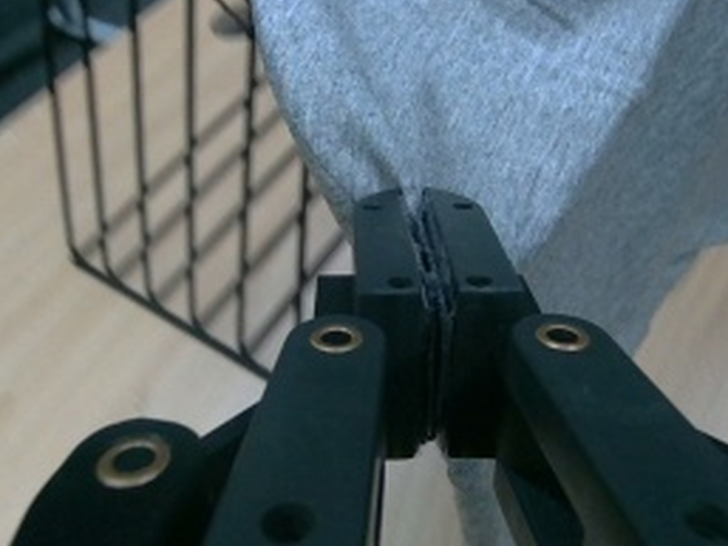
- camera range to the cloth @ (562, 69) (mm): 152
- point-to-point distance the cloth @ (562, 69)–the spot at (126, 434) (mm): 134
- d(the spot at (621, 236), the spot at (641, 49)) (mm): 51
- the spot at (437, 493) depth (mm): 242
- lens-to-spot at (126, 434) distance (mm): 63
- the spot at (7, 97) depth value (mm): 1620
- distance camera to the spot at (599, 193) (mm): 158
